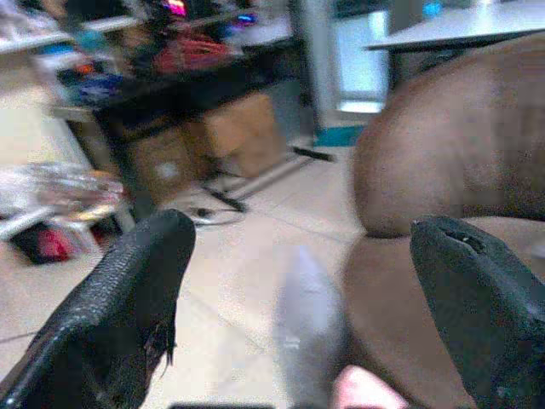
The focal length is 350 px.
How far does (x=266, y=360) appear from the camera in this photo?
1057 millimetres

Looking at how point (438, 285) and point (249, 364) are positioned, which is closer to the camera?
point (438, 285)

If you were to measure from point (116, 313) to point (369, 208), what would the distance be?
0.770m

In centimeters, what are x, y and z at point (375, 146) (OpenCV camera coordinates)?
(21.7, -12.3, 77.6)

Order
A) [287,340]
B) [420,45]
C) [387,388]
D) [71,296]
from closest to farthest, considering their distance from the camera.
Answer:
[71,296] → [387,388] → [287,340] → [420,45]

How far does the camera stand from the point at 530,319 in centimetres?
7.0

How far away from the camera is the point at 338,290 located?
0.802 meters

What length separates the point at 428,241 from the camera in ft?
0.303

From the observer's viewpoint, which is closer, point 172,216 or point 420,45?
point 172,216

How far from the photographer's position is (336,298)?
2.401 ft

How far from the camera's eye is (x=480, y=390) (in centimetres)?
7.5

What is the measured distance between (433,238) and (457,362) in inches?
1.19

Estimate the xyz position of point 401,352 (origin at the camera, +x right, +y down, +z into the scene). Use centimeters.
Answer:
(20.6, 25.2, 58.1)

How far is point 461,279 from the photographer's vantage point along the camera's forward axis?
77mm

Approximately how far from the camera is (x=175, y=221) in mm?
95

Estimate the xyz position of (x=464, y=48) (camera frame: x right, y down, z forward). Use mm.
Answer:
(506, -419, 949)

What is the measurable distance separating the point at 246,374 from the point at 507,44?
1.102m

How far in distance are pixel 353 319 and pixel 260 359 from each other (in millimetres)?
501

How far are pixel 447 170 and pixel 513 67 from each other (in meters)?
0.266

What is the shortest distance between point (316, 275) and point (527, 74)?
63.3cm

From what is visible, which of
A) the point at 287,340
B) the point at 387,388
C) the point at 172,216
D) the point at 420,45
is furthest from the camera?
the point at 420,45

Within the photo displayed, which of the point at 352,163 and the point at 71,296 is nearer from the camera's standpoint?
the point at 71,296

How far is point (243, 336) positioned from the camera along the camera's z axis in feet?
3.771
